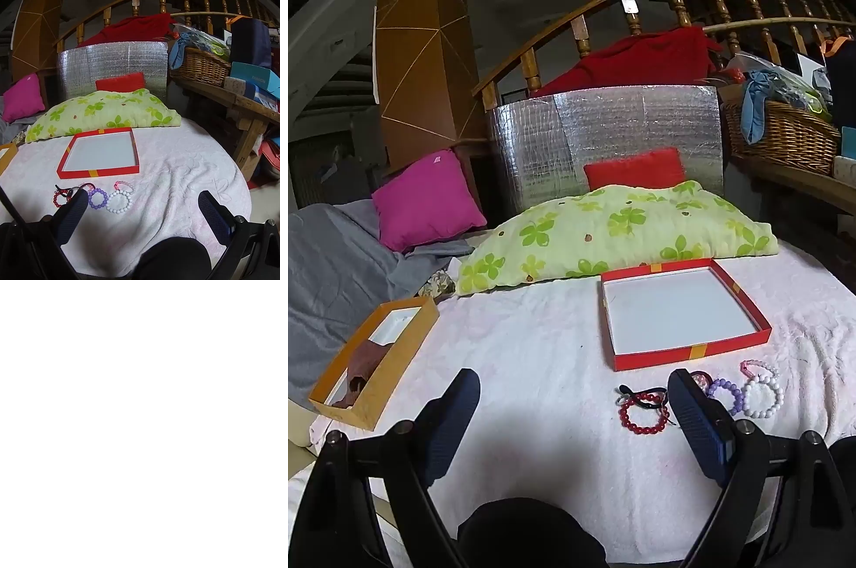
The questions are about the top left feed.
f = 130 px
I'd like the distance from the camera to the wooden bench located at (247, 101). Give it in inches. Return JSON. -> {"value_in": 14.7}
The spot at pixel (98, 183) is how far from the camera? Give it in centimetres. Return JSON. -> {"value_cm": 35.5}
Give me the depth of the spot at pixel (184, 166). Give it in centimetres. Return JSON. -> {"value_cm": 41.9}
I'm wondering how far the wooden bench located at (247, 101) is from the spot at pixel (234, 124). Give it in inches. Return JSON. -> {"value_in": 14.7}
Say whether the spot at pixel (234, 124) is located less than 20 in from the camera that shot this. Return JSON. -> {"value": false}
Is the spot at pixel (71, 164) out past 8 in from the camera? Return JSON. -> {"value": true}
